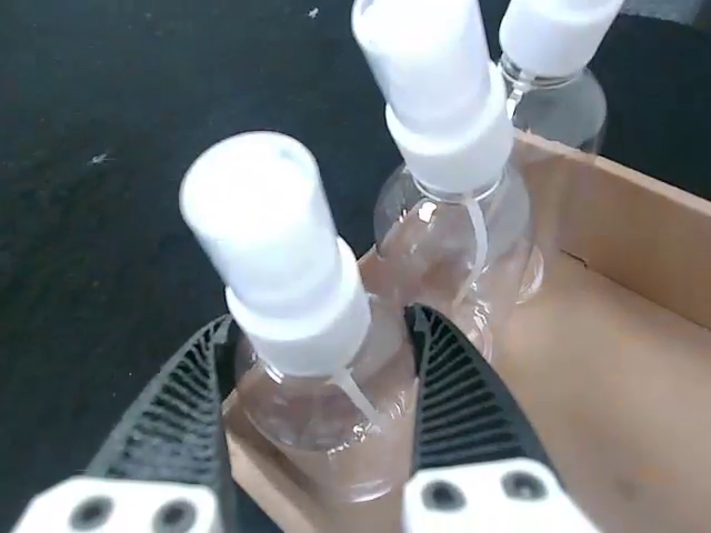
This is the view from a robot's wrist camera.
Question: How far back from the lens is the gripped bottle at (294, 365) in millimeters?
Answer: 97 millimeters

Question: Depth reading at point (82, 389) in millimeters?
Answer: 223 millimeters

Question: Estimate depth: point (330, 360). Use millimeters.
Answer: 97 millimeters

